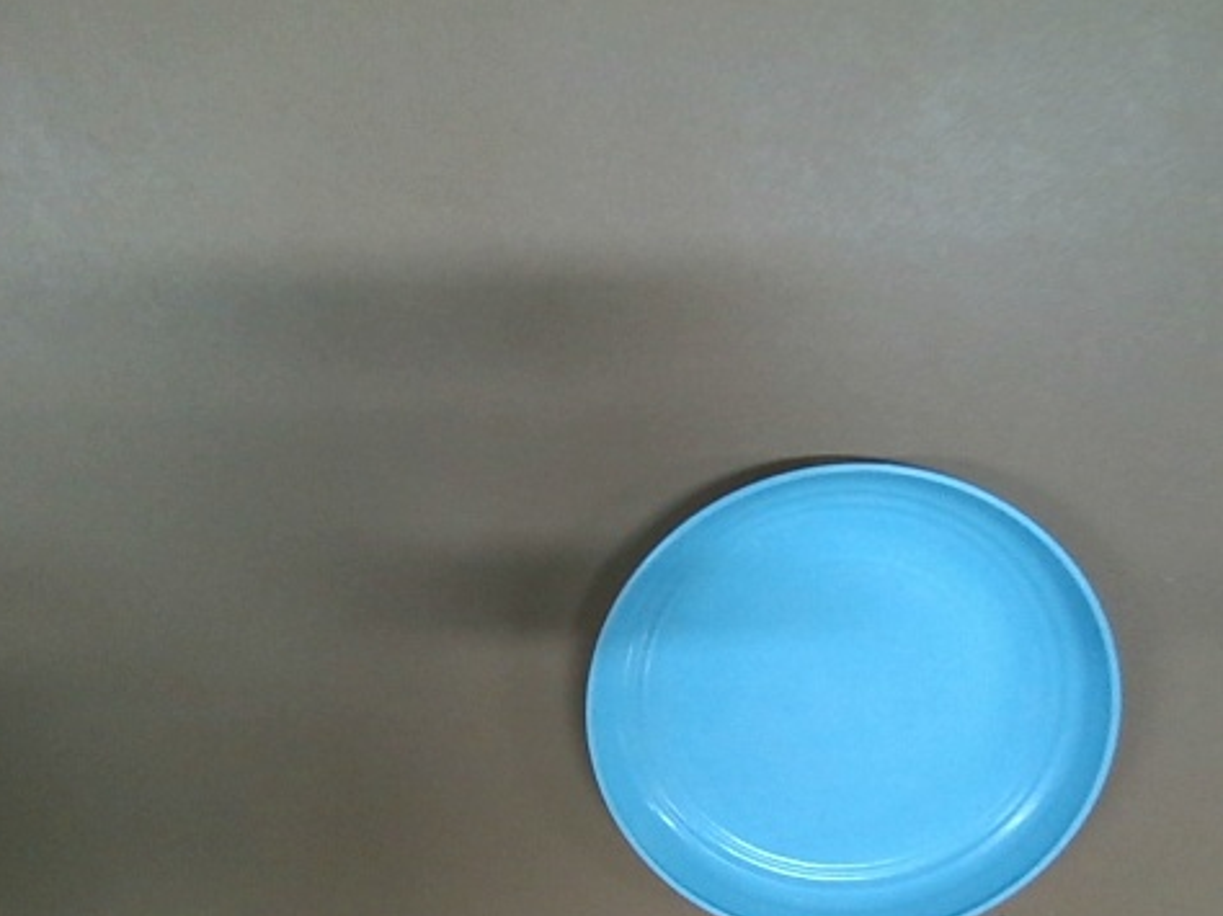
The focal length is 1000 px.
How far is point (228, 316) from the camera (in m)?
0.35
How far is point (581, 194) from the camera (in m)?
0.33
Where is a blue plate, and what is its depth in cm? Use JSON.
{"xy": [852, 685], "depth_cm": 38.3}
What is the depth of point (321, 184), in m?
0.34
